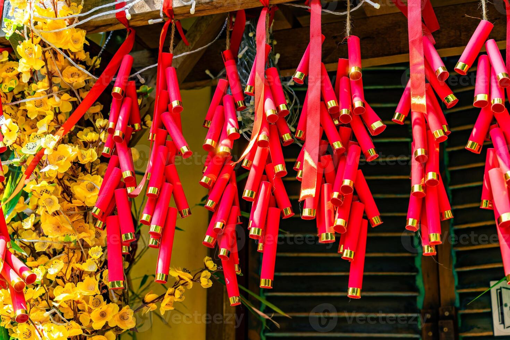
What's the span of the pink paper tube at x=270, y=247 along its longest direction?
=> 0.12 m
